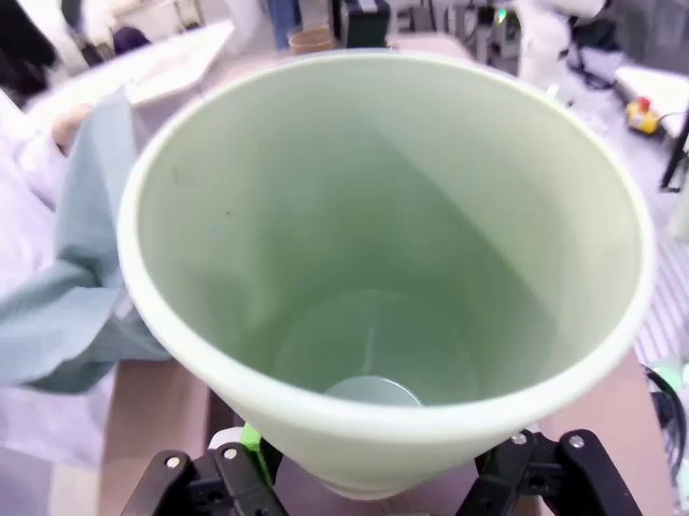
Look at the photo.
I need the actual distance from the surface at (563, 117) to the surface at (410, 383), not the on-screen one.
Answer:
12.3 cm
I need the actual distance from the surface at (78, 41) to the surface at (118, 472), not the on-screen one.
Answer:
481.9 cm
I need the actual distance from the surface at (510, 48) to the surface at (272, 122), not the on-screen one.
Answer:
327.1 cm
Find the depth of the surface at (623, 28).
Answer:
215.5 cm
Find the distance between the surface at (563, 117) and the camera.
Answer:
8.1 cm
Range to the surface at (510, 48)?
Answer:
258.1 cm
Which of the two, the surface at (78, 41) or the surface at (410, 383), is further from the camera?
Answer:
the surface at (78, 41)
